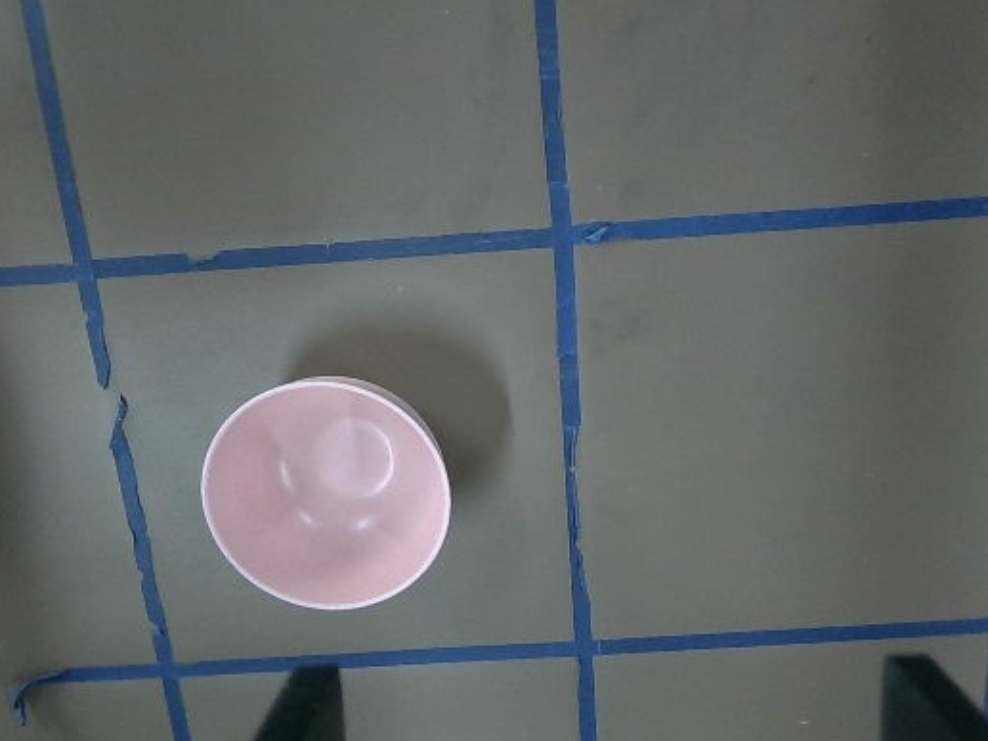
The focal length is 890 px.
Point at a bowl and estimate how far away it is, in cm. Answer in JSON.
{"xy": [327, 493], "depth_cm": 48.1}
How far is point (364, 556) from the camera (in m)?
0.466
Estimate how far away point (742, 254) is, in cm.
44.5
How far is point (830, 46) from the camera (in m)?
0.417
